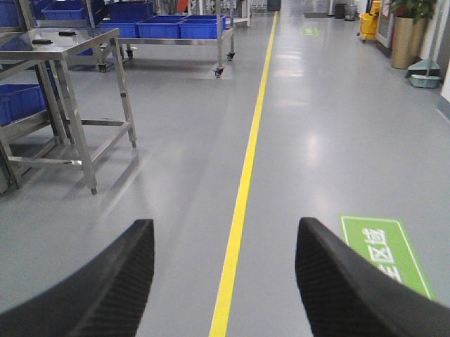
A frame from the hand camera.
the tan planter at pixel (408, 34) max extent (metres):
0.54
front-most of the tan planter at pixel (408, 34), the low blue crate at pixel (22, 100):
low blue crate
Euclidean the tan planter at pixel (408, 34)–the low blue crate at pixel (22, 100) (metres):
3.79
